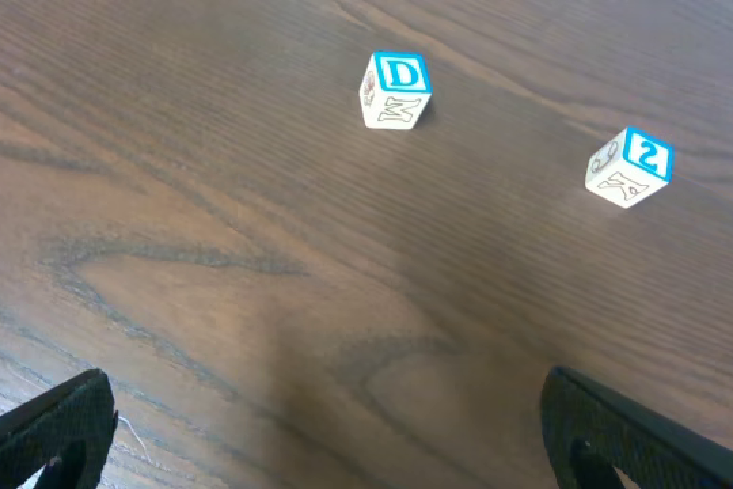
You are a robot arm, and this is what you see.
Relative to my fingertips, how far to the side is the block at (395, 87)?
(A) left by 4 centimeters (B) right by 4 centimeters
(B) right by 4 centimeters
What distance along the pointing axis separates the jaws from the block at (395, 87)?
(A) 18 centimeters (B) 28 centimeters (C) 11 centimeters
(A) 18 centimeters
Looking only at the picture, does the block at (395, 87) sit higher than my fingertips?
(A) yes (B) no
(A) yes
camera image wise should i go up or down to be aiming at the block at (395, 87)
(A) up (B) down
(A) up
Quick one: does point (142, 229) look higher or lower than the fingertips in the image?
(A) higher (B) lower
(A) higher
